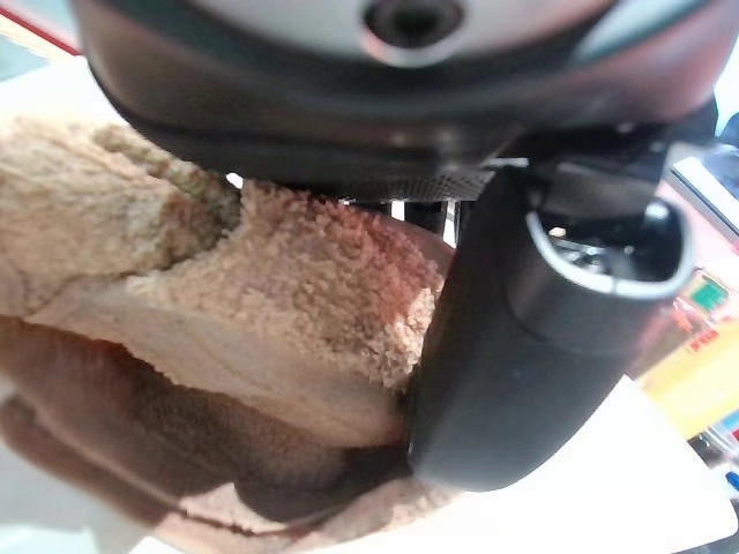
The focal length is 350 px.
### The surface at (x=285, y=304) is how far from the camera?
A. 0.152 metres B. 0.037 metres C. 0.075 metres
C

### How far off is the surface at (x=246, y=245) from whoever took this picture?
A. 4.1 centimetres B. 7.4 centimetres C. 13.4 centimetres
B

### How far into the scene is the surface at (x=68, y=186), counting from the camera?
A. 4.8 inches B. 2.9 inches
B

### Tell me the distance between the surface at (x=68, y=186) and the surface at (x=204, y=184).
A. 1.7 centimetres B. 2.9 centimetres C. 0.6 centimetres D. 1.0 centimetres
B

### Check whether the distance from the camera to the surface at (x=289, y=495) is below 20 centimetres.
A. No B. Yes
B

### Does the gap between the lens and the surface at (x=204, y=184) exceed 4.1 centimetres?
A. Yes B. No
A

